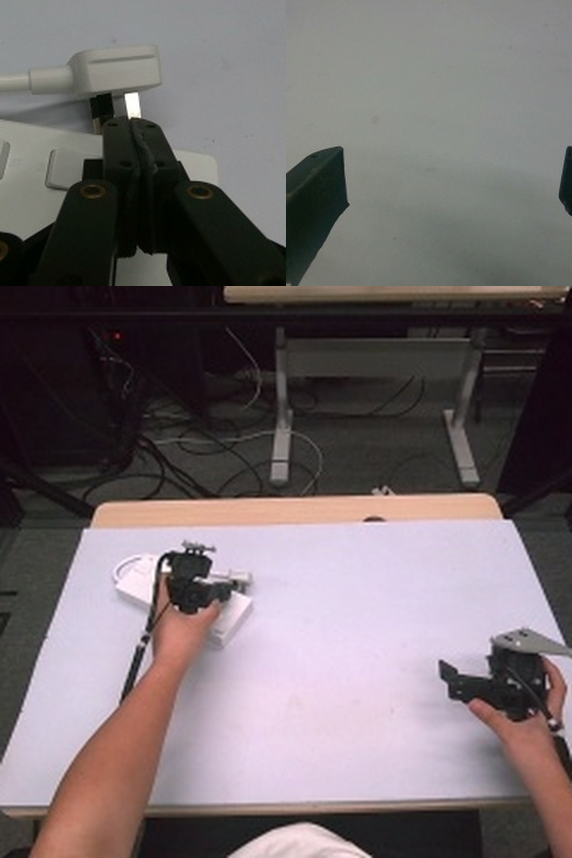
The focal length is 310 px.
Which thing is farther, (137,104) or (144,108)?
(144,108)

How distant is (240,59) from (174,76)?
4.3cm

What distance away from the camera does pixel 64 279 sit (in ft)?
0.163

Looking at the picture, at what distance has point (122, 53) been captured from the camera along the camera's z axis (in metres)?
0.118

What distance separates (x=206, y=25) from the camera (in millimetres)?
187

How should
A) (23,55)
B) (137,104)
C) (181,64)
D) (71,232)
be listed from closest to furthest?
(71,232)
(137,104)
(23,55)
(181,64)

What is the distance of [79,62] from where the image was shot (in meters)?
0.116

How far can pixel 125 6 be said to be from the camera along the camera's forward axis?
7.02 inches

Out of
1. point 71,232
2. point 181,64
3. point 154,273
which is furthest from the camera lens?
point 181,64

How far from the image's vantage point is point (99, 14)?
0.171 m

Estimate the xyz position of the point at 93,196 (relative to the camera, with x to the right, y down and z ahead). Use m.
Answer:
(-0.011, 0.012, 0.071)

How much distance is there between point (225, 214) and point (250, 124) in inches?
4.17

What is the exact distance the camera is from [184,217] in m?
0.069

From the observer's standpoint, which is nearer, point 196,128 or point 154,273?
point 154,273

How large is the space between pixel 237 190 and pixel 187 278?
0.084m

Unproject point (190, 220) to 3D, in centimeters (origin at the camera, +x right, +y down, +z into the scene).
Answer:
(1.0, 1.6, 6.7)

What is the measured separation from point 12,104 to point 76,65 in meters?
0.041

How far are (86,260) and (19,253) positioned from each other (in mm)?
14

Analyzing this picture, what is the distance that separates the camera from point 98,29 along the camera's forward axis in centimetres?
16.7

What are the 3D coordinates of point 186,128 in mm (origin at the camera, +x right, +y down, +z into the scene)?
(20, -7, 154)

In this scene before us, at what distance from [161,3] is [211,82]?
5.9cm

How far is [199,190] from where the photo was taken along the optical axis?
0.078 meters
